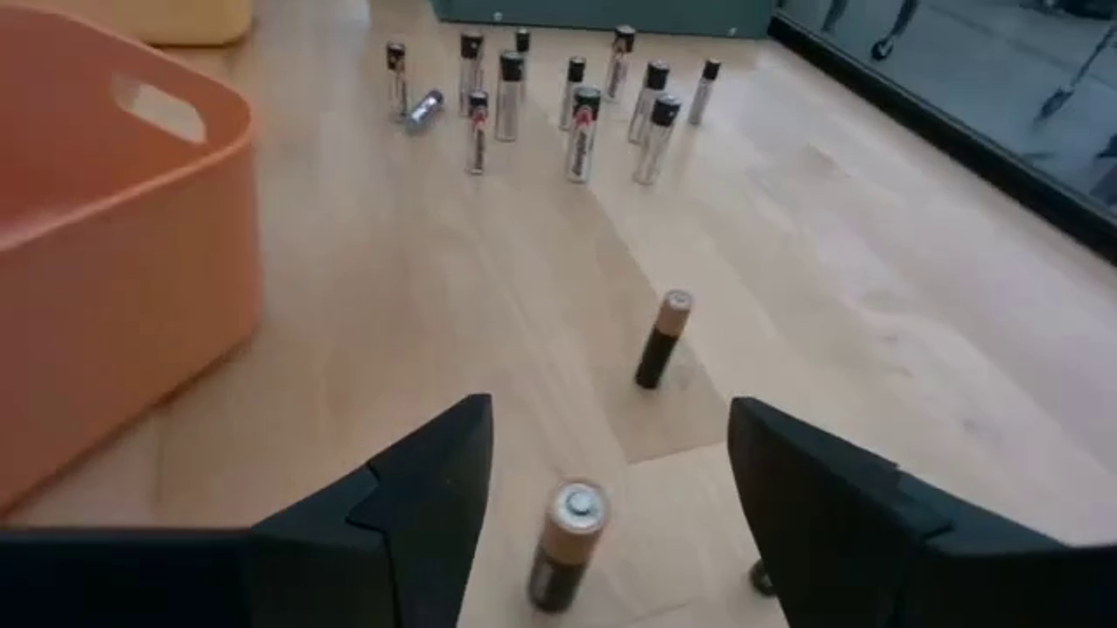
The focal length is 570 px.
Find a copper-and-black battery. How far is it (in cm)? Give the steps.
Location: (576, 517)
Endpoints: (541, 535), (591, 557)
Apparent size = sqrt((591 - 541)^2 + (557 - 535)^2) = 55 px
True size ≈ 1.2 cm
Depth = focal length * true size / apparent size = 570 * 1.2 / 55 = 12.4 cm
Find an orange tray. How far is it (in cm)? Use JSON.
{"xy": [130, 238], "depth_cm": 13.4}
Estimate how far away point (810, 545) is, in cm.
7.8
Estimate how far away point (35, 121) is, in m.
0.21
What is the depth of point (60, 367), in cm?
13.6
